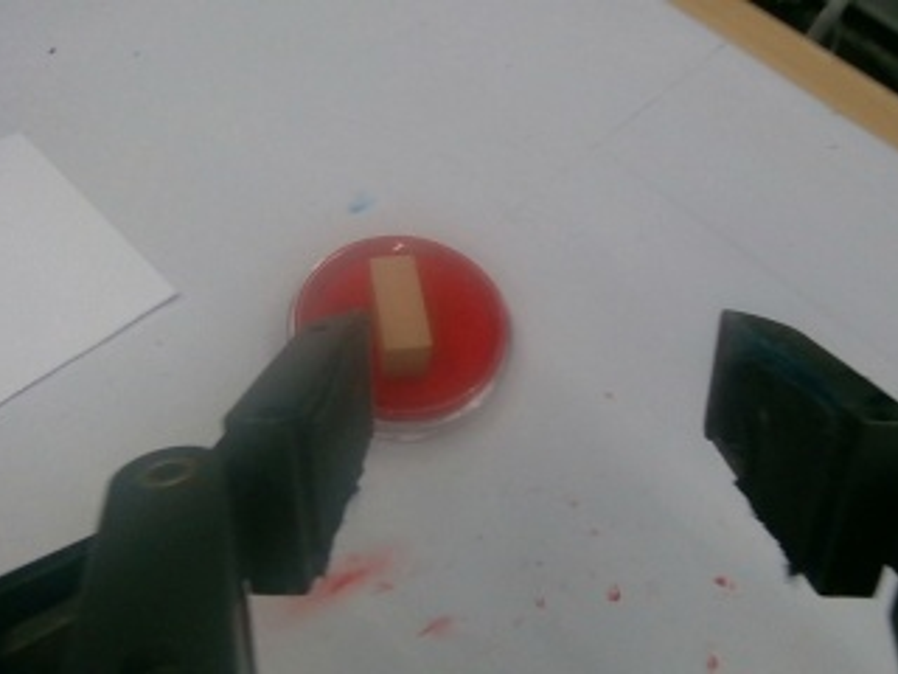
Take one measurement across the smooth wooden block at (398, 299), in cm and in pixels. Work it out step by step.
True size ≈ 3.9 cm
Edges: (392, 258), (409, 374)
Size in the image = √((409 - 392)² + (374 - 258)²) = 117 px
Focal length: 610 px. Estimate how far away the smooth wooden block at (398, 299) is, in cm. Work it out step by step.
Depth = focal length · true size / size in the image = 610 · 3.9 / 117 = 20.3 cm
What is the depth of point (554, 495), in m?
0.212
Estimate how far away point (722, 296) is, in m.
0.273
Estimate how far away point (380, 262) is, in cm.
20.1
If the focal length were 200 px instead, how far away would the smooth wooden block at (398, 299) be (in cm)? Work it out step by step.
Depth = focal length · true size / size in the image = 200 · 3.9 / 117 = 6.7 cm
